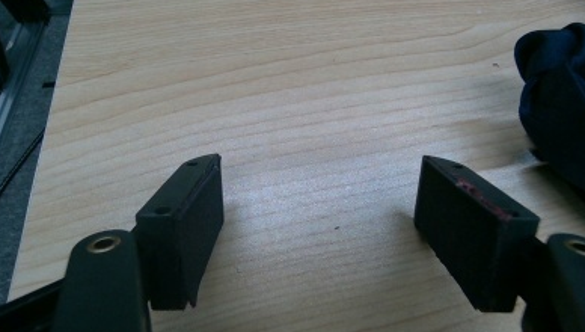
Compute the depth difference, pixel (151, 36) minus pixel (320, 157). Answer in a sentence.
Answer:
With pixel (320, 157) set to zero depth, pixel (151, 36) sits at 0.029 m.
How far is pixel (258, 32) from me, looking through this camera? Answer in a sentence.
Answer:
Pixel (258, 32) has a depth from the camera of 0.149 m.
What distance separates pixel (254, 260) from the camera? Answer in a sentence.
Answer:
Looking through the camera, pixel (254, 260) is about 0.100 m away.
How far apart are pixel (320, 157) and pixel (151, 36) in real space, point to point? Tell me briefly.
Answer:
Straight-line distance, pixel (320, 157) to pixel (151, 36): 0.097 m.
How far does the camera sit from pixel (504, 121)? Answer in a sentence.
Answer:
The distance between the camera and pixel (504, 121) comes out to 0.127 m.
Looking at this photo, what's the depth of pixel (196, 20)? Answer in a sentence.
Answer:
The depth of pixel (196, 20) is 0.153 m.
